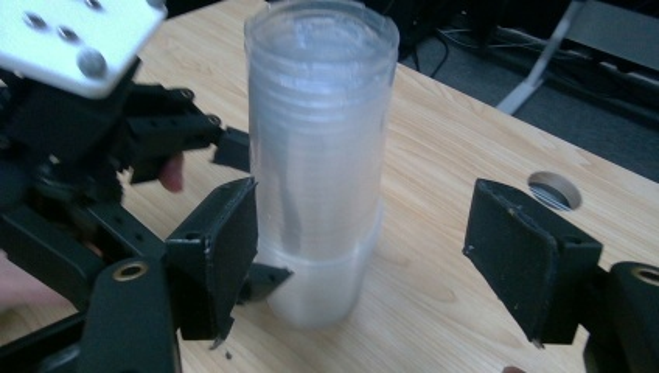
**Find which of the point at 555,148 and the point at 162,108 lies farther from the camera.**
That would be the point at 555,148.

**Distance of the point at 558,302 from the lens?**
Somewhere near 6.8 cm.

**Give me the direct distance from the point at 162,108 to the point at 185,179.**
~14.3 cm

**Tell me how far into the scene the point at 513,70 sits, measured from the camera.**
Roughly 162.7 cm.

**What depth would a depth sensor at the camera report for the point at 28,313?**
Roughly 22.6 cm from the viewpoint.

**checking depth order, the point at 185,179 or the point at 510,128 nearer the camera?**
Should be the point at 185,179.

